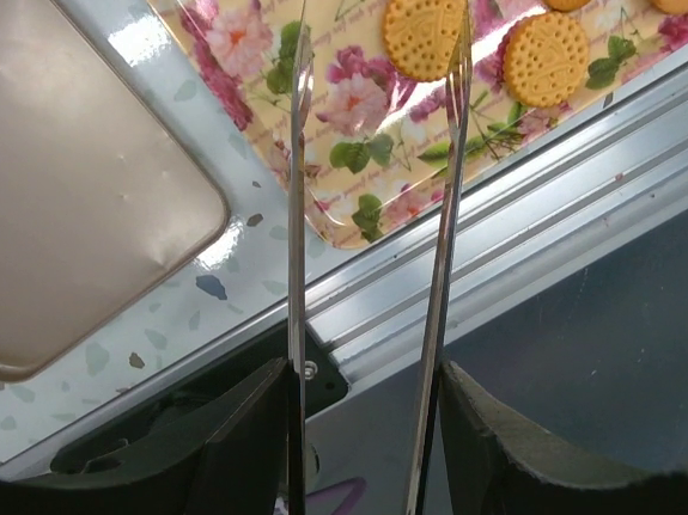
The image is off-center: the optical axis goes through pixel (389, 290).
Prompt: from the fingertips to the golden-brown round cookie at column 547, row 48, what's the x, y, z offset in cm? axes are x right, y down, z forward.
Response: (9.3, -15.5, 10.0)

